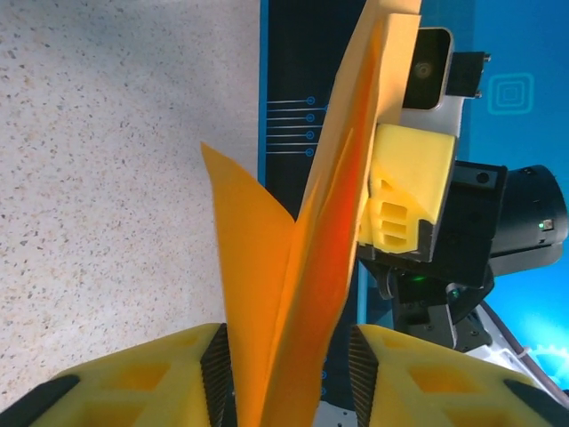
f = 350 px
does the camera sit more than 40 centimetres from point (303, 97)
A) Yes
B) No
A
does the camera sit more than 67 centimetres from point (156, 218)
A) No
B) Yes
A
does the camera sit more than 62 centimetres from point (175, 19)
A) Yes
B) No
B
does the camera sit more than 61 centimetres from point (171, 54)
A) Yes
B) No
B
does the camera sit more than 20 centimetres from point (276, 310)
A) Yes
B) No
B
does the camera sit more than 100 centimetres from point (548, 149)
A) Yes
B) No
B
